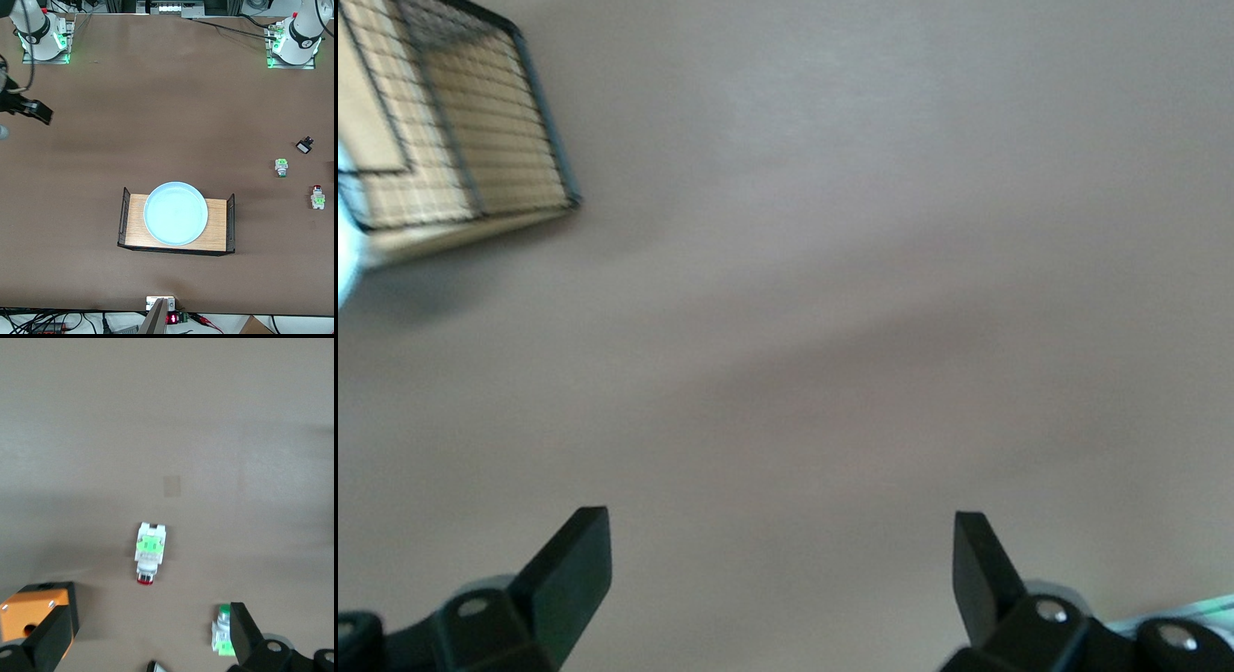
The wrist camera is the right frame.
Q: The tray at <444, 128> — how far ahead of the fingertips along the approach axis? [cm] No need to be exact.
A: About 24 centimetres along the axis.
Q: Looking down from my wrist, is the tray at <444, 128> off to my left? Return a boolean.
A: True
